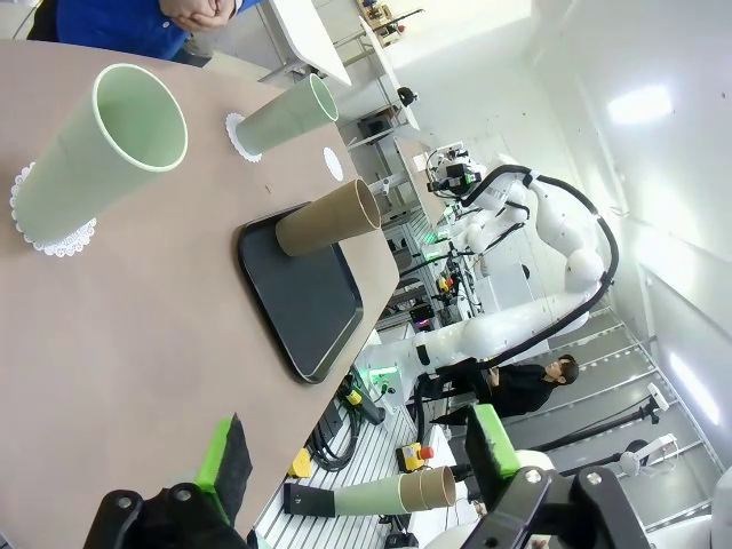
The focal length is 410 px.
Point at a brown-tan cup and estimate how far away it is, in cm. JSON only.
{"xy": [347, 212], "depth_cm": 60.0}
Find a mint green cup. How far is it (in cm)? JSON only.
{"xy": [120, 114], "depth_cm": 25.6}
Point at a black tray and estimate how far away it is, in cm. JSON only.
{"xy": [309, 296], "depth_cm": 69.2}
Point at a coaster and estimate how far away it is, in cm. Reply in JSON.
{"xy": [72, 245], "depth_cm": 30.9}
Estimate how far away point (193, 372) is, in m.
0.41
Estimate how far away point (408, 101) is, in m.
3.63
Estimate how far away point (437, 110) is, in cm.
442.9
